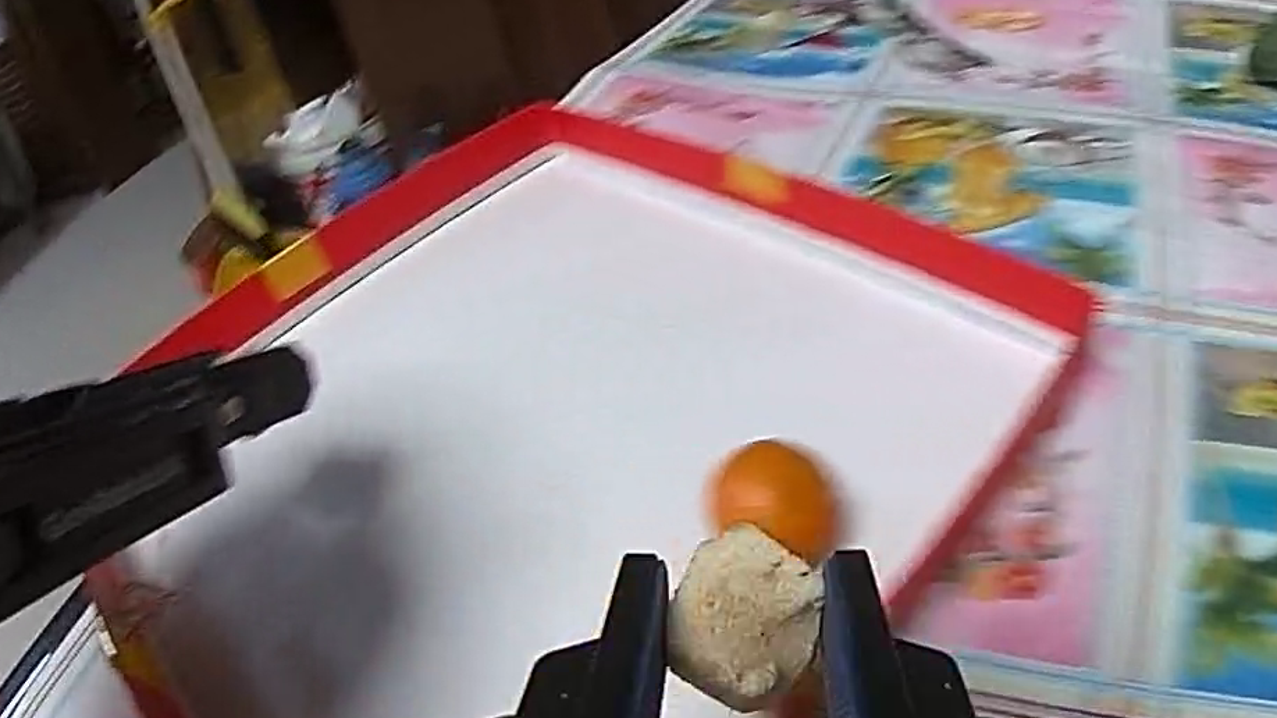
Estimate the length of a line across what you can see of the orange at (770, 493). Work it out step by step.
Real span ≈ 2.9 cm
Edges: (714, 474), (837, 516)
Apparent span = √((837 − 714)² + (516 − 474)²) = 130 px
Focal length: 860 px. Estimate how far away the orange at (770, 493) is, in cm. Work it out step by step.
Distance = focal length × real span / apparent span = 860 × 2.9 / 130 = 19.2 cm
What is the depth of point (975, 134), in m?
0.356
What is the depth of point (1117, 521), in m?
0.200
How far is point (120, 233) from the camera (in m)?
2.327
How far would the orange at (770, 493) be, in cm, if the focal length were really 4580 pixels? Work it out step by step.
Distance = focal length × real span / apparent span = 4580 × 2.9 / 130 = 102.2 cm
